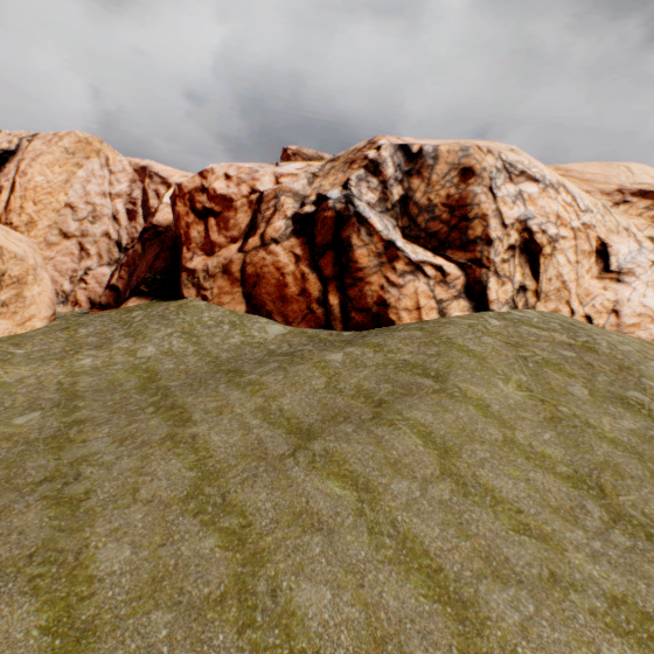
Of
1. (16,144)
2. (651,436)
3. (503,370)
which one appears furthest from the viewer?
(16,144)

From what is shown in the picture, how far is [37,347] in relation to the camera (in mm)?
21313

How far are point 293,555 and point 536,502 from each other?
21.6 feet

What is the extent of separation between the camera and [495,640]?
6.63 m

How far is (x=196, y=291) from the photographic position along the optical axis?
1084 inches

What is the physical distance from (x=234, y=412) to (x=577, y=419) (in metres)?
12.5

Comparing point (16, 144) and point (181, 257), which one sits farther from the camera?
point (16, 144)

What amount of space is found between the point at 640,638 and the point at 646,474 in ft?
19.5

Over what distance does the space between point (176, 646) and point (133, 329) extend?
21.3 meters

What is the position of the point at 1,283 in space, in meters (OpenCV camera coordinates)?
(-20.81, -2.82, 23.53)

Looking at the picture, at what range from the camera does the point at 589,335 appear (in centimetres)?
2037

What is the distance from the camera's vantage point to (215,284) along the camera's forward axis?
2700 cm

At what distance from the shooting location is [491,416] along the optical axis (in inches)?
522

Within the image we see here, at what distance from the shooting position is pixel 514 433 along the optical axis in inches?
499

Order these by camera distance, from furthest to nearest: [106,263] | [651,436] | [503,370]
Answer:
[106,263]
[503,370]
[651,436]

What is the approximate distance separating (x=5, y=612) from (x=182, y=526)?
3127 mm

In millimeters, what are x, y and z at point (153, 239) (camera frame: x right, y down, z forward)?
(-16695, -8392, 35575)

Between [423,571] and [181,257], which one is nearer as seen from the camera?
[423,571]

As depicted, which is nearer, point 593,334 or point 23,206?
point 593,334

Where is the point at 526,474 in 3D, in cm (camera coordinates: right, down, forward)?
(575, 426, 1094)

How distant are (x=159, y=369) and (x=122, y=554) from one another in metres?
12.3

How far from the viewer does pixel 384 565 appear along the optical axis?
780 cm

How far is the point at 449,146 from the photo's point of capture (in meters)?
25.0
